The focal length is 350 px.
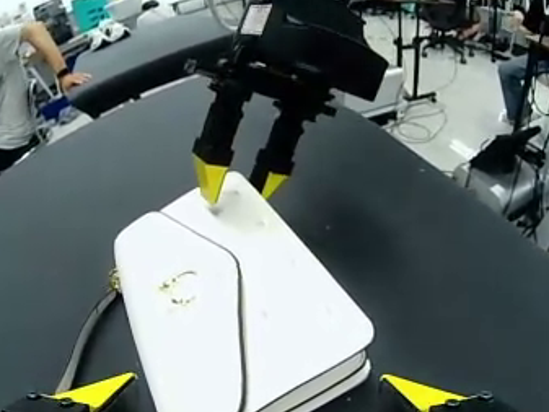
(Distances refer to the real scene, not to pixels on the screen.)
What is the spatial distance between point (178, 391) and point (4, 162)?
1507 millimetres

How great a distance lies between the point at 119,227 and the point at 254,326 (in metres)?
0.251

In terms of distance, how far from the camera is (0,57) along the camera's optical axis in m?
0.950

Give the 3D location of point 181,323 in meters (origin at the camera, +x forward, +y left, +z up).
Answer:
(0.197, 0.057, -0.071)

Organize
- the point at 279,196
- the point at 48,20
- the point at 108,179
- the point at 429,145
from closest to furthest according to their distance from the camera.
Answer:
the point at 279,196, the point at 108,179, the point at 429,145, the point at 48,20

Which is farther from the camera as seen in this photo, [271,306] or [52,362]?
[52,362]

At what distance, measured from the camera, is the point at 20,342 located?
0.260 meters

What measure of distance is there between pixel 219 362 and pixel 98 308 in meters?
0.170

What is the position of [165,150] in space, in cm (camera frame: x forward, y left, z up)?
(48.4, 15.7, 8.4)

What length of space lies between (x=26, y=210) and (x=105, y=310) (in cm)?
30.7

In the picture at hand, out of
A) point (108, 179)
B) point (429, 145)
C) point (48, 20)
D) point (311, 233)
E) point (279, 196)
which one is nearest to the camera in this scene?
point (311, 233)

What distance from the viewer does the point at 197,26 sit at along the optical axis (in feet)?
4.352

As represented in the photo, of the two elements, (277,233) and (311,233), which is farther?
(311,233)

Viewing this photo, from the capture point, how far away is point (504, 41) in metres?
3.443

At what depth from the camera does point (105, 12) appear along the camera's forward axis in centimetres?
343.9

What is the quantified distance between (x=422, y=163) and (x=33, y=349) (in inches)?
18.31

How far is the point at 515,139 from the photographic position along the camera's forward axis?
988 mm

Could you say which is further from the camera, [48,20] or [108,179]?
[48,20]

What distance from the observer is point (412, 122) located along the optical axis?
78.65 inches

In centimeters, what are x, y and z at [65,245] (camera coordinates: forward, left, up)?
(36.4, 25.3, -3.9)

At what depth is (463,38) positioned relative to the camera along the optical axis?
3560 mm

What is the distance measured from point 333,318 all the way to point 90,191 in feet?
1.320

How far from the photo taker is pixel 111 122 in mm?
624
